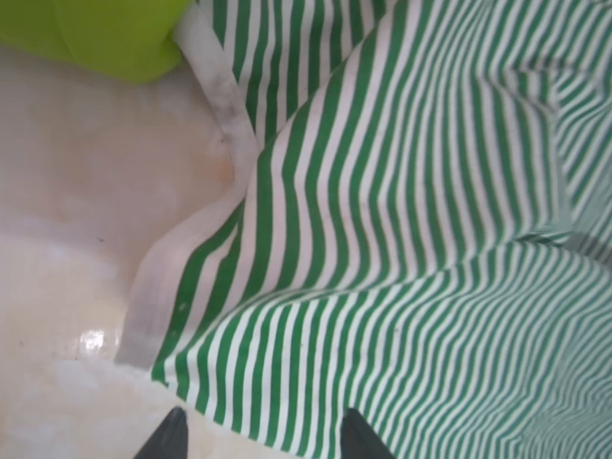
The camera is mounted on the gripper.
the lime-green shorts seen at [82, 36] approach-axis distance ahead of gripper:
1.5 in
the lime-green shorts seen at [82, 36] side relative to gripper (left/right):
Left
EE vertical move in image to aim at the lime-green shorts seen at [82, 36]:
Up
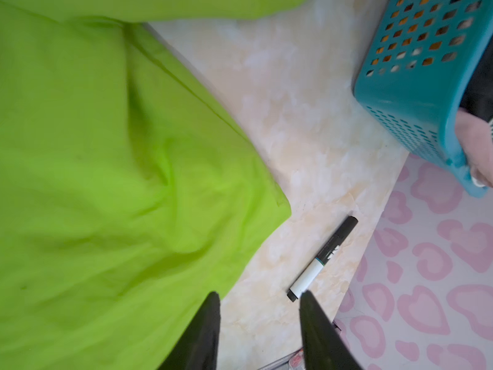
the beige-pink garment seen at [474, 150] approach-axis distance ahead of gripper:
3.9 in
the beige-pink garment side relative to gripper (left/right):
Right
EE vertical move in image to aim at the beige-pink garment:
Up
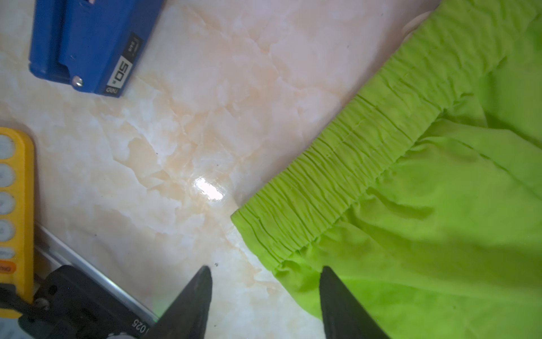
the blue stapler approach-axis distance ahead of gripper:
2.7 in
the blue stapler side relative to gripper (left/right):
Left
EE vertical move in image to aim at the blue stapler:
Up
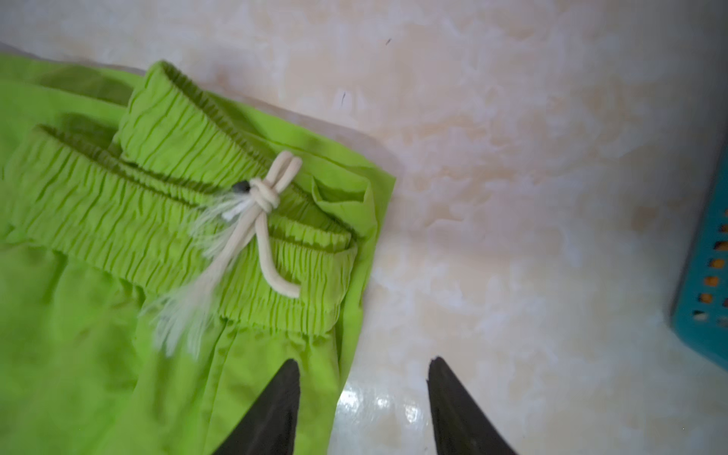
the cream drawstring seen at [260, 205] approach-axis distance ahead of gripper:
2.6 in
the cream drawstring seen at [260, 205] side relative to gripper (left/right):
Left
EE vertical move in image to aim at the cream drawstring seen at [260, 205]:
Up
